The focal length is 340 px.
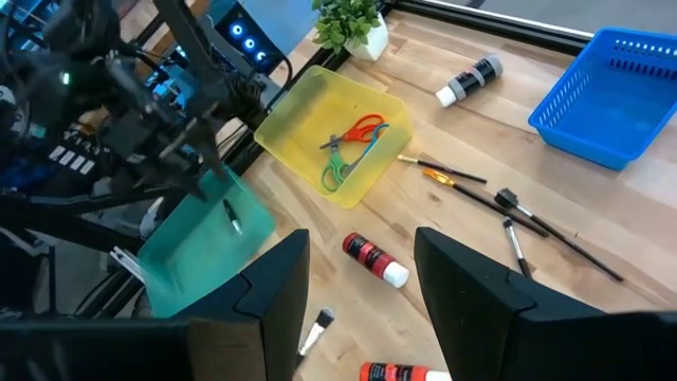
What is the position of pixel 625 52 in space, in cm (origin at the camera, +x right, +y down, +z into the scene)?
(34.9, -16.4, 41.1)

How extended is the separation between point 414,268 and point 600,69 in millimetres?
354

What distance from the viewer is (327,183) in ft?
1.962

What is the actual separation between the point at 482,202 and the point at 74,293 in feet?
10.215

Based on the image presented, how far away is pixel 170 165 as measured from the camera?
1.408ft

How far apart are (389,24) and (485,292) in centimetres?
73.7

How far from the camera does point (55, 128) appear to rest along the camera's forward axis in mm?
355

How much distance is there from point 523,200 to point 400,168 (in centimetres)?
18.0

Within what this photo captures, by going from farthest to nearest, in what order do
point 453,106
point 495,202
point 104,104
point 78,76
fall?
1. point 453,106
2. point 495,202
3. point 104,104
4. point 78,76

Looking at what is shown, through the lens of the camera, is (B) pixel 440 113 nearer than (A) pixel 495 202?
No

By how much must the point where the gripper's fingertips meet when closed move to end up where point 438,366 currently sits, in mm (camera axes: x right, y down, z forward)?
(106, 185, 281)

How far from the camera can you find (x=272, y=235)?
611mm

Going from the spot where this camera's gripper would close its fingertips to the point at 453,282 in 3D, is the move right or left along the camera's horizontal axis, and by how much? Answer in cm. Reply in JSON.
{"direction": "right", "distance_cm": 1.8}

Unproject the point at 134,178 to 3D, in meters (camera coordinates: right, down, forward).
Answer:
(-0.247, -0.012, 0.420)

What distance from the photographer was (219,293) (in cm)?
6.5

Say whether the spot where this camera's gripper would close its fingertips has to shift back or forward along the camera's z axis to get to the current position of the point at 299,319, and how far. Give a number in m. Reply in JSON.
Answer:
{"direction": "back", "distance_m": 0.019}

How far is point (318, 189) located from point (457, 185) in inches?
9.15

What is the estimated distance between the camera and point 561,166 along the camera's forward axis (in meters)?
0.420

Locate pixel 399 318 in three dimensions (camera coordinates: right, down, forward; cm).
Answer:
(8.0, 16.5, 43.7)

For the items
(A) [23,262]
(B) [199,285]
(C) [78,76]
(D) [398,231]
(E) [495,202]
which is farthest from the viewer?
(A) [23,262]

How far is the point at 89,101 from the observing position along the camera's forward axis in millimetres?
370

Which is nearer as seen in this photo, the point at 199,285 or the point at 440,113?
the point at 440,113

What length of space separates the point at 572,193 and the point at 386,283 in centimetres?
25.1

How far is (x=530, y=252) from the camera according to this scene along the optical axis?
1.297ft

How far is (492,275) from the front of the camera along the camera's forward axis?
0.075m

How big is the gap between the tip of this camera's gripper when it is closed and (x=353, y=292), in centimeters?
39.5
